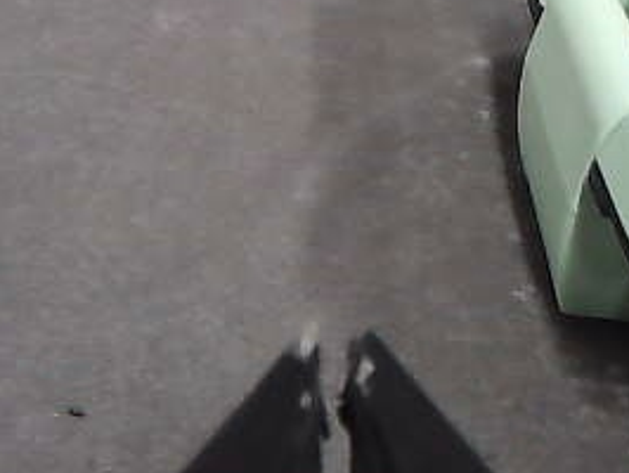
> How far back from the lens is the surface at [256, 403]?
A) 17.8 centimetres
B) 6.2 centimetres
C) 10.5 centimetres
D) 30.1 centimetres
C
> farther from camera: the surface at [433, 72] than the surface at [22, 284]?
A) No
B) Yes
B
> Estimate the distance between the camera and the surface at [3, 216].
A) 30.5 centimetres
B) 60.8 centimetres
A
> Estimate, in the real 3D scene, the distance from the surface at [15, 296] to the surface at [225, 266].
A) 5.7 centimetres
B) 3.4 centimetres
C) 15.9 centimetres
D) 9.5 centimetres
A
